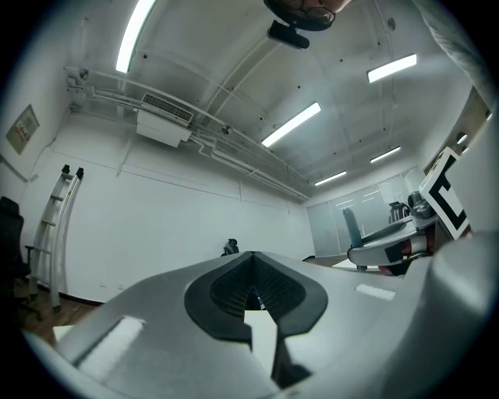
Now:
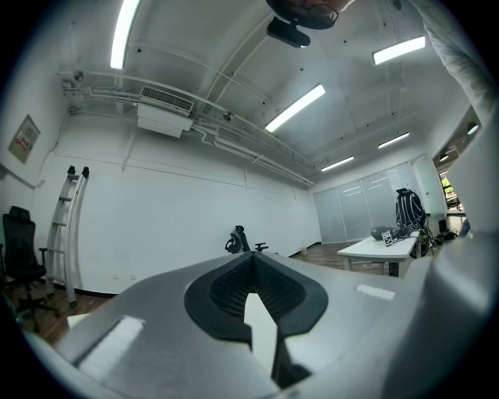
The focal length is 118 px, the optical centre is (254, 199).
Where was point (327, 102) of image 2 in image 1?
[322, 119]
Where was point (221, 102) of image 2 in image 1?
[220, 115]
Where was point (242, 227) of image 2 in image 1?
[235, 241]
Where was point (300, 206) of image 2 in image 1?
[294, 220]
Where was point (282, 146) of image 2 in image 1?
[277, 160]
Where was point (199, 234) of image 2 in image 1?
[192, 247]
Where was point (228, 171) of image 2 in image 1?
[224, 184]
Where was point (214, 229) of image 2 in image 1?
[207, 242]
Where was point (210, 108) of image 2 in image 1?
[209, 121]
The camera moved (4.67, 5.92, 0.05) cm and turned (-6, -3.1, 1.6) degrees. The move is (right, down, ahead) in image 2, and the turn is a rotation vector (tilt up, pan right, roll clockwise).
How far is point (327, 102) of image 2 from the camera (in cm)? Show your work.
In image 1: (322, 119)
Lens distortion: too large to triangulate
Estimated depth ≈ 507.5 cm
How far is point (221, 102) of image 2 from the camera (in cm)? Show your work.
In image 1: (220, 115)
Lens distortion: too large to triangulate
Estimated depth ≈ 492.6 cm
